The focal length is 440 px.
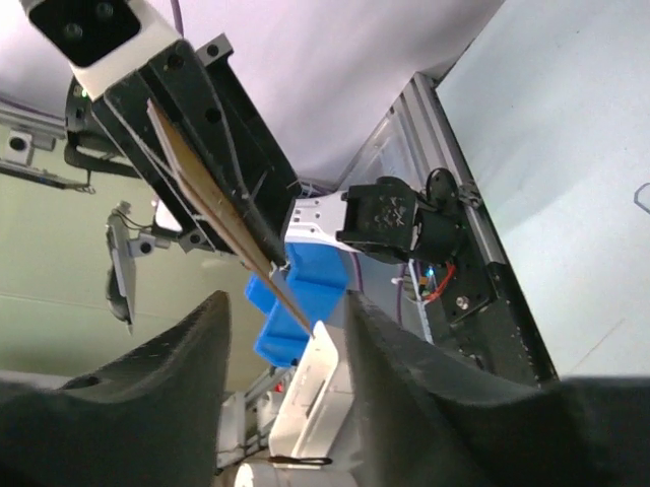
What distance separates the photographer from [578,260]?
1.356 feet

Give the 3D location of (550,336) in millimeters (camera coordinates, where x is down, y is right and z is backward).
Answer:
(86, 208, -420)

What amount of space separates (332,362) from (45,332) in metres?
1.575

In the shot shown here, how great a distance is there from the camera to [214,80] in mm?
225

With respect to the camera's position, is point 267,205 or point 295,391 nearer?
point 267,205

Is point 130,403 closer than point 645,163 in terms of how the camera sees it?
Yes

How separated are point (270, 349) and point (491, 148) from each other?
498 mm

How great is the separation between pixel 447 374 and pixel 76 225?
1.469 metres

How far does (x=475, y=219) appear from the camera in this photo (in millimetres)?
533

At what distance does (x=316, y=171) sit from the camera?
89.0cm

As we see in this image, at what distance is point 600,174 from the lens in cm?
41.2

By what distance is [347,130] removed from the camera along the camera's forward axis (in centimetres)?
81.0

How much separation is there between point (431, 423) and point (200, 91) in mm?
188

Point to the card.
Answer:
(210,194)

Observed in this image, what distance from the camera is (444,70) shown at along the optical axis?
28.46 inches

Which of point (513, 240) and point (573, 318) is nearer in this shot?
point (573, 318)

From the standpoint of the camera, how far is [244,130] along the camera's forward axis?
22.8cm

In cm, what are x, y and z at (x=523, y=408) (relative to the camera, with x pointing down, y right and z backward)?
(1.6, 2.0, -4.5)
